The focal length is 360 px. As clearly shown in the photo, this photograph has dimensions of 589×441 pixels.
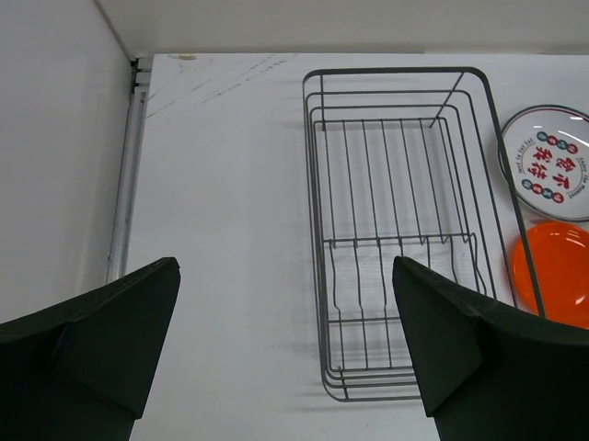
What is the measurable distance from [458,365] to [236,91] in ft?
1.916

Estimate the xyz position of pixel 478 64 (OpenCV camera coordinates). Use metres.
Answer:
(0.316, -0.281, 0.623)

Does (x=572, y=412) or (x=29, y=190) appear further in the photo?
(x=29, y=190)

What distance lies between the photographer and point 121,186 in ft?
1.823

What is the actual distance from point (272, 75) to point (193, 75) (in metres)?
0.133

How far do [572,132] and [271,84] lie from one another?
1.650 ft

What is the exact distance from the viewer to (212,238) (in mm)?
518

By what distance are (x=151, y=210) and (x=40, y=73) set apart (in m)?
0.210

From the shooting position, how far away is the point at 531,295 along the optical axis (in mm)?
492

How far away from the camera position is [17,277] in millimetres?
361

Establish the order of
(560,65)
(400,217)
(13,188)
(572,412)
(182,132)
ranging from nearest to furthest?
(572,412), (13,188), (400,217), (182,132), (560,65)

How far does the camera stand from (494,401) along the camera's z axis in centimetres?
7.3

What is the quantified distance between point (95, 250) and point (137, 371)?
46.0 cm

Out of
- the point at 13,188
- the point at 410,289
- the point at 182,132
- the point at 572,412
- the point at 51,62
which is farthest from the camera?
the point at 182,132

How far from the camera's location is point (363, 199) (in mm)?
540

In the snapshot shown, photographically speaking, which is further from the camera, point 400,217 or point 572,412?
point 400,217

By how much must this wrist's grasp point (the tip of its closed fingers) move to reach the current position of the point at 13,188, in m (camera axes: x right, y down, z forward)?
(-0.280, -0.053, 0.209)

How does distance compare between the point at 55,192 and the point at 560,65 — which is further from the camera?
the point at 560,65

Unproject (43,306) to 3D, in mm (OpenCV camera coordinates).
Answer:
(-284, 91, 400)

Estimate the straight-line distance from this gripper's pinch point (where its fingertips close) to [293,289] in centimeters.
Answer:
35.7

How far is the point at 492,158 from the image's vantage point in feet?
1.857

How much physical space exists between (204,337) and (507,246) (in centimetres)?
44.9

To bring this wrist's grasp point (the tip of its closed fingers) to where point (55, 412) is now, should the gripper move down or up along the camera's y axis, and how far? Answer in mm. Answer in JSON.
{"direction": "down", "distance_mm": 24}

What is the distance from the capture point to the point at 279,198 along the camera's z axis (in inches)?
21.16

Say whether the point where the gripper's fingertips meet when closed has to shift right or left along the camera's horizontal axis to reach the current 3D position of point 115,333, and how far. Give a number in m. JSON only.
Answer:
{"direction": "left", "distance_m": 0.045}

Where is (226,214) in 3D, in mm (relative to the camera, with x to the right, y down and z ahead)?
(-103, -16, 529)

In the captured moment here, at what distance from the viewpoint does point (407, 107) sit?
59.0cm
